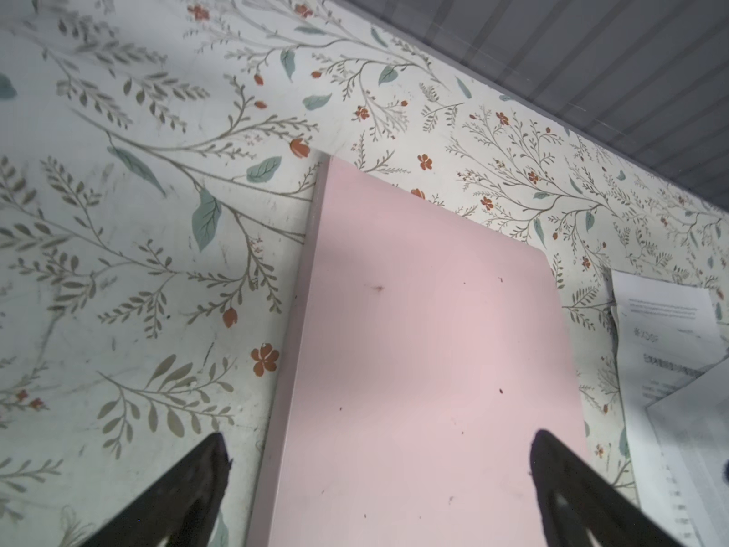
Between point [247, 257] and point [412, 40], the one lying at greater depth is point [412, 40].
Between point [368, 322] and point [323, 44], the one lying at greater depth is point [323, 44].
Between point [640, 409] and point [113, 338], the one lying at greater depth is point [640, 409].
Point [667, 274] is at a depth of 39 centimeters.
